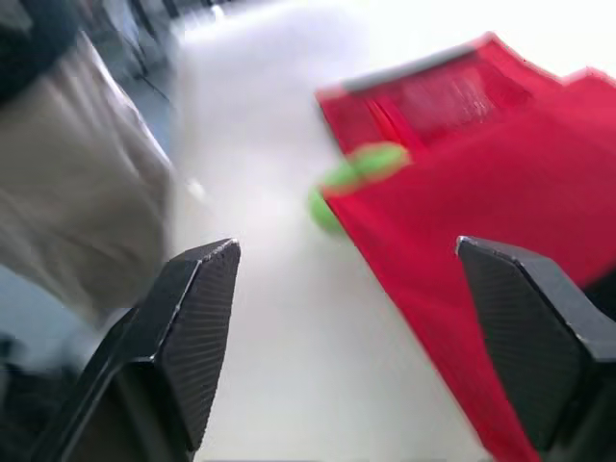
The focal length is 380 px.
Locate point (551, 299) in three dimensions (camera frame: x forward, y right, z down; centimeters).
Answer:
(6.4, 4.2, 1.2)

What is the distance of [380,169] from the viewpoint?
217 millimetres

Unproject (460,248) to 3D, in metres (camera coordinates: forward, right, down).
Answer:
(0.101, 0.041, 0.005)

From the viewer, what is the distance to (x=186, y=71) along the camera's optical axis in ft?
1.538

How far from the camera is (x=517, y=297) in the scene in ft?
0.238

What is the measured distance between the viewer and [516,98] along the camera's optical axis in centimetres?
28.2

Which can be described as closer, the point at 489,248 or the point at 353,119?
the point at 489,248

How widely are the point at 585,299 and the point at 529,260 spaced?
1.3 cm

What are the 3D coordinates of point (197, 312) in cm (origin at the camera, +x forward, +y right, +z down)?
(7.0, -2.1, 1.6)

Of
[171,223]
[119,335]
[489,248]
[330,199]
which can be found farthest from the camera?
[171,223]

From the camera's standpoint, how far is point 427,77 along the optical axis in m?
0.327

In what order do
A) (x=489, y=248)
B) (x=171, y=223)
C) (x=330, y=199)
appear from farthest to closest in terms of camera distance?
(x=171, y=223)
(x=330, y=199)
(x=489, y=248)

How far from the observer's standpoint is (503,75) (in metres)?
0.306

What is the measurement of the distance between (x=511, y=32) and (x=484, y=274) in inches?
14.73

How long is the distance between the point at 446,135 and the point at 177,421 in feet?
0.858

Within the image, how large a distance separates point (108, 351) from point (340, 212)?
5.75 inches

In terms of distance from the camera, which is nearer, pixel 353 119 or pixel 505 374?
pixel 505 374

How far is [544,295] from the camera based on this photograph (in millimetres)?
65

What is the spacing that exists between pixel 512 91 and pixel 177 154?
0.958ft

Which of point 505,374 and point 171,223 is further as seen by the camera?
point 171,223

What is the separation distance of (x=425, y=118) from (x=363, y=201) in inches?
5.14

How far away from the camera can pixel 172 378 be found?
59 millimetres

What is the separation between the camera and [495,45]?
0.346m
